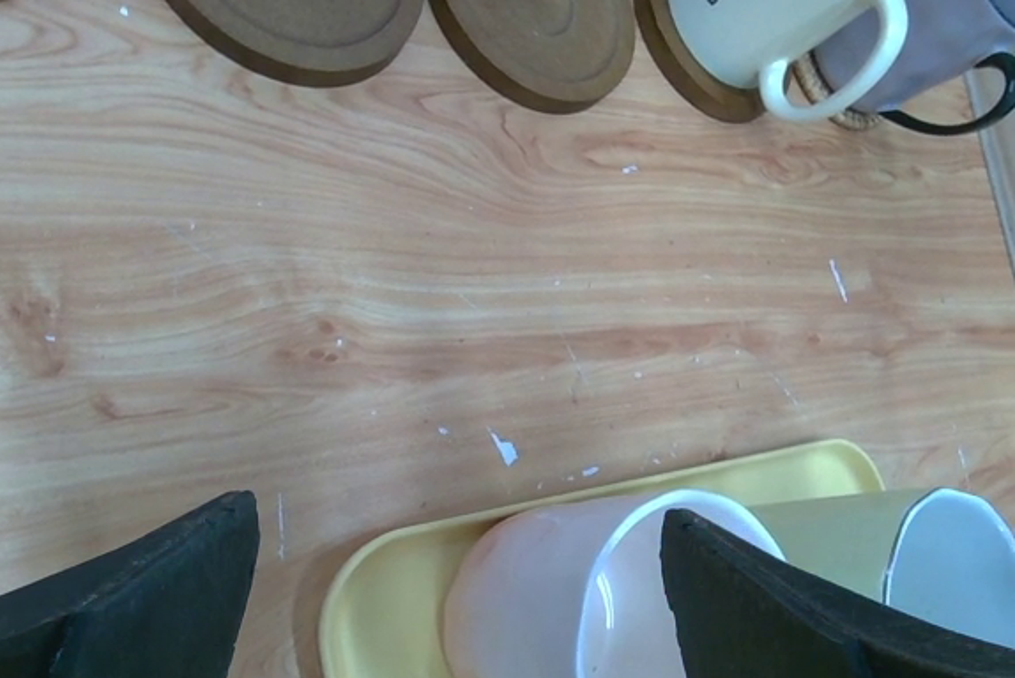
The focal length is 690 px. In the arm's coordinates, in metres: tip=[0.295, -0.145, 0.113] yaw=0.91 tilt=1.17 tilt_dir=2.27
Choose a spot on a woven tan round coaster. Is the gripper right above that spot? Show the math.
Woven tan round coaster: at (808, 75)
Where the gripper would land: (328, 546)
Error right in the picture ≈ 0.268 m
Error up in the picture ≈ 0.293 m
Picture right, in the arm's axes = (cos(yaw), sin(yaw)) = (cos(0.91), sin(0.91)) = (0.614, 0.790)
Picture up, in the arm's axes = (-sin(yaw), cos(yaw)) = (-0.790, 0.614)
Move = error right × picture right + error up × picture up = 0.268 × (0.614, 0.790) + 0.293 × (-0.790, 0.614) = (-0.067, 0.392) m
New position = tip + move = (0.295, -0.145) + (-0.067, 0.392) = (0.228, 0.247) m
Distance to move = √((-0.067)² + 0.392²) = 0.398 m
Lined up (within 0.02 m)? 0.398 ≥ 0.02, so no
